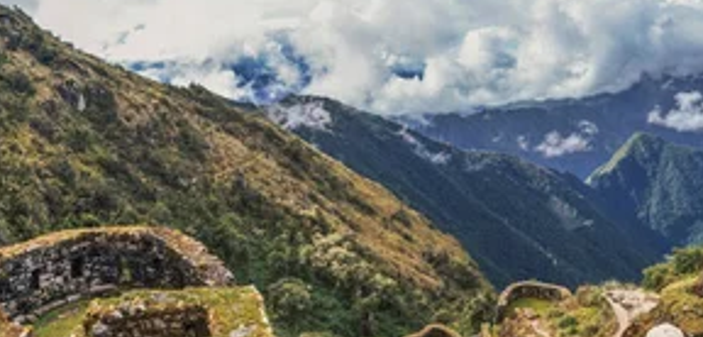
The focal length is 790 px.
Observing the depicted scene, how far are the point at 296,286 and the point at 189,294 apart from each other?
2453 inches

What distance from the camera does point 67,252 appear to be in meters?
18.6

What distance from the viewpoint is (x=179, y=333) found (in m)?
12.3

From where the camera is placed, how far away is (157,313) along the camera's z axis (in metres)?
12.2

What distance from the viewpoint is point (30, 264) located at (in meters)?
17.7

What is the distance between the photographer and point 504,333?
110 feet

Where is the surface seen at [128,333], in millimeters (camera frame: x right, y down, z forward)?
(-3403, 2533, 12103)

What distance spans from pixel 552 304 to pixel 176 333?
32.3 metres

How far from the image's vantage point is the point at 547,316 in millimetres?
34801

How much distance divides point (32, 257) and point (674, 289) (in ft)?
74.0

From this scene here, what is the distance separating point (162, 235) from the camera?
19308mm

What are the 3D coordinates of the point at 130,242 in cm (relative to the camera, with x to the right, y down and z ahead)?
(-530, 182, 1925)

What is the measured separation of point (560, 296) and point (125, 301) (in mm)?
34587

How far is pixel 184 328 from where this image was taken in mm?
12285

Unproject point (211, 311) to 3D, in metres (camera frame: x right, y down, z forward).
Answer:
(-2.14, 2.20, 12.11)

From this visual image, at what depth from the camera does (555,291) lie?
43900 millimetres
